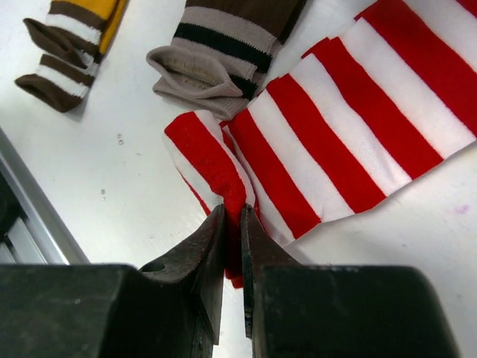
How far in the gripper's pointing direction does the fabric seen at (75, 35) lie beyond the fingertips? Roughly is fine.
Looks like 15 centimeters.
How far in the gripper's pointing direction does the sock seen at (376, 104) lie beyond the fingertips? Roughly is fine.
Looks like 3 centimeters.
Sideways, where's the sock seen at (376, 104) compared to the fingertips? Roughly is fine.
It comes to 7 centimeters to the right.
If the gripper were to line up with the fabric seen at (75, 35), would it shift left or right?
Left, no doubt.
